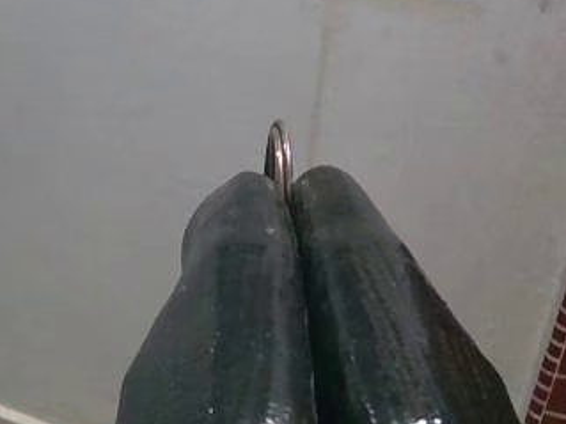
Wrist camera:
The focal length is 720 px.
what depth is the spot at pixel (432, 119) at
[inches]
29.0
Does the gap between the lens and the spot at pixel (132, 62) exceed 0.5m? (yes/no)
yes
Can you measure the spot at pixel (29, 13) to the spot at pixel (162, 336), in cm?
83.9
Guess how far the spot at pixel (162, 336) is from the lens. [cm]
6.7
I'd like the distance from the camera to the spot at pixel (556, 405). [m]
0.793
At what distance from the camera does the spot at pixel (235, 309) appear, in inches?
2.6
